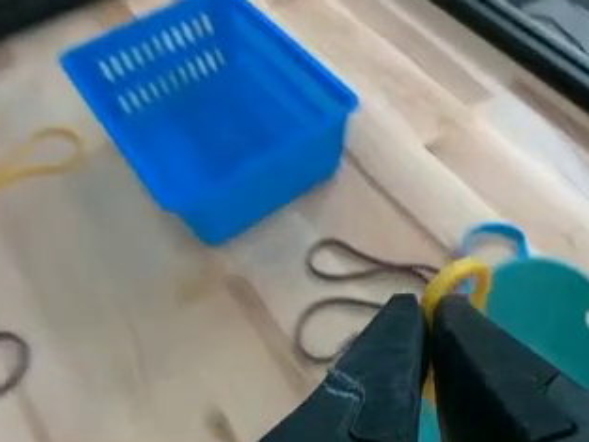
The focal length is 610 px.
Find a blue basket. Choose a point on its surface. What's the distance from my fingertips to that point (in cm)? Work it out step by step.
Where the fingertips would meet: at (435, 326), depth ≈ 10.9 cm
Blue basket: at (219, 104), depth ≈ 40.1 cm
Forward = object depth − fingertip depth = 40.1 − 10.9 = 29.2 cm
Right of the fingertips ≈ -11.3 cm
Down from the fingertips ≈ -9.6 cm
Total distance = √(forward² + right² + down²) = √(29.2² + (-11.3)² + (-9.6)²) = 32.7 cm
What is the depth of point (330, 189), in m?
0.36
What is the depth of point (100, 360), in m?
0.30
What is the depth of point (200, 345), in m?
0.30
